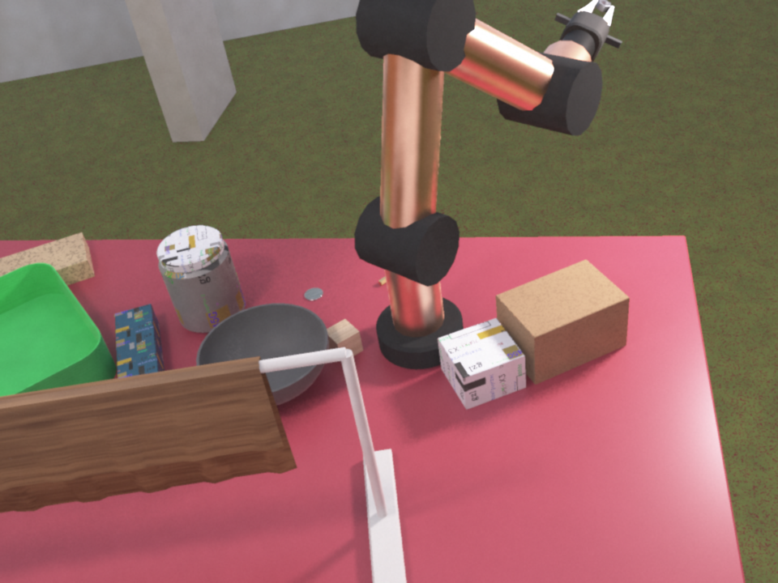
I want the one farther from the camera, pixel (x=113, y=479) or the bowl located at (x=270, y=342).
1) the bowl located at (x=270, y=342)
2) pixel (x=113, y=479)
1

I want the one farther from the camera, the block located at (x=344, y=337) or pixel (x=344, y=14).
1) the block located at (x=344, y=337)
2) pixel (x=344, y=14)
2

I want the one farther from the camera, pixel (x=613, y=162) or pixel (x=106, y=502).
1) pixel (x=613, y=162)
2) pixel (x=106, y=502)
1

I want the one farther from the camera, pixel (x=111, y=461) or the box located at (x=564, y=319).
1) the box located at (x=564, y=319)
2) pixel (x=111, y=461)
1

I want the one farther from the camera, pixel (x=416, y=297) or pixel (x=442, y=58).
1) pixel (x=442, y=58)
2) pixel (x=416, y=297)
2

